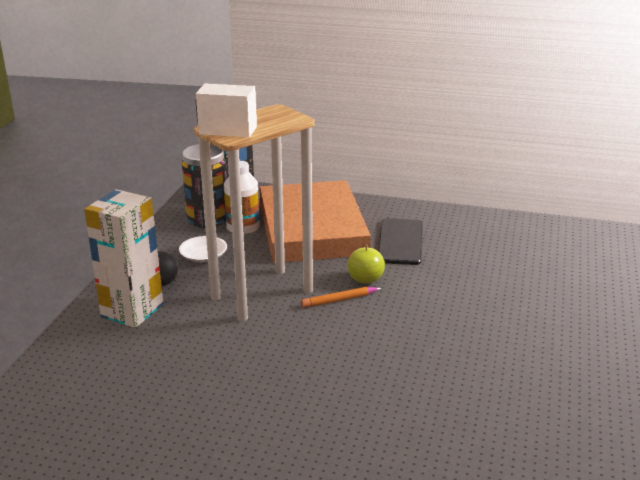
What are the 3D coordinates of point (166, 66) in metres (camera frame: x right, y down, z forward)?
(-0.765, -0.865, 4.304)

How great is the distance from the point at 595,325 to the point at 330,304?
1.313ft

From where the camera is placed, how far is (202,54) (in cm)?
423.9

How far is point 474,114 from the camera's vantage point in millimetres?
1866

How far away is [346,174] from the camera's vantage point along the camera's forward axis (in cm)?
201.4

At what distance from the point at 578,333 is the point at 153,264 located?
64.0 cm

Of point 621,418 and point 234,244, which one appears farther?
point 234,244

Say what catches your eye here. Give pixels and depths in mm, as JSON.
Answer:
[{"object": "block", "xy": [226, 110], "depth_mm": 1174}, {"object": "bowl", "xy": [198, 249], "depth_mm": 1490}]

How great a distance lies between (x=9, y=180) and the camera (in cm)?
334.8

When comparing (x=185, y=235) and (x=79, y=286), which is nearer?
(x=185, y=235)

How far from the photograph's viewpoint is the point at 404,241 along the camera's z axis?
4.932 ft

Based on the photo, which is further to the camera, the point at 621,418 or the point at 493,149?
the point at 493,149

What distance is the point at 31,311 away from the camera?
8.344ft

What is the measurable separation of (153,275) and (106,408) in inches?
9.55

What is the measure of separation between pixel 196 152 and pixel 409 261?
1.386 ft

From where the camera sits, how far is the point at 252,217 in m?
1.54

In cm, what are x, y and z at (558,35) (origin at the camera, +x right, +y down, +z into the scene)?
(48.1, -41.3, 174.3)

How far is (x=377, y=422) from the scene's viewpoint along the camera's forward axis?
1.10m
